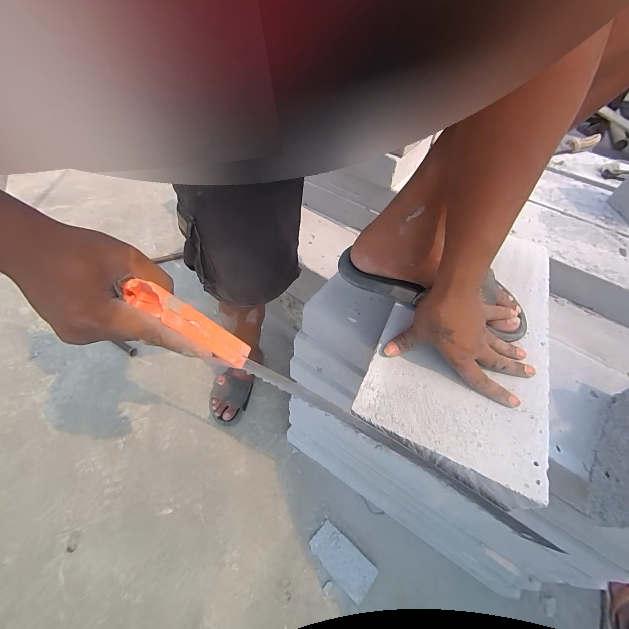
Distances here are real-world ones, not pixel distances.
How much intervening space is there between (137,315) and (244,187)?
296 mm

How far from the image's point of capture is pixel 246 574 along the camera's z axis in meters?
0.705

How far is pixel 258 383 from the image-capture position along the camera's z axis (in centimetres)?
97.5

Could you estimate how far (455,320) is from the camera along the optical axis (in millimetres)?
298

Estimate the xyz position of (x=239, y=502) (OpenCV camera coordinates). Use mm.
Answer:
(-193, 485, 789)

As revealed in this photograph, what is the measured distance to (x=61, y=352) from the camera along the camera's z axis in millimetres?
1036

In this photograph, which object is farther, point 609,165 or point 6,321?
point 6,321

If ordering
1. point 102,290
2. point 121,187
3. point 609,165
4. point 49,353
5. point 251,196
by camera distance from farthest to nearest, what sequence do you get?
point 121,187 > point 49,353 > point 609,165 > point 251,196 > point 102,290

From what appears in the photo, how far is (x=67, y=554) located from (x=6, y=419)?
45.2 cm

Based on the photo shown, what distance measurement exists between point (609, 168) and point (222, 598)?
149.8cm

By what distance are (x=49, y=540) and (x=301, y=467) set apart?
61.1cm

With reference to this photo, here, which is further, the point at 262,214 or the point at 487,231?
the point at 262,214

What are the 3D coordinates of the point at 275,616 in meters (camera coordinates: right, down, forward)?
(-0.084, 0.651, 0.661)

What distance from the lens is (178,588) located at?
27.01 inches

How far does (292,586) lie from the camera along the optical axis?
2.277 ft

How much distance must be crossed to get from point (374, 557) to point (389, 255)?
74.1 centimetres

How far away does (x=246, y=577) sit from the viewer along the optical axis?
701 mm

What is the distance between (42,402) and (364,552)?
1011 millimetres

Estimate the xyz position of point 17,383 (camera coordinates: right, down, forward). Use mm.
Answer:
(-934, 218, 964)

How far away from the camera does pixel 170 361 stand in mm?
1044

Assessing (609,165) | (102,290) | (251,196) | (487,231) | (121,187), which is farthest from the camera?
(121,187)

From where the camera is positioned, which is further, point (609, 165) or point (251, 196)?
point (609, 165)

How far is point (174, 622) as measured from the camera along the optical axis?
65.1cm
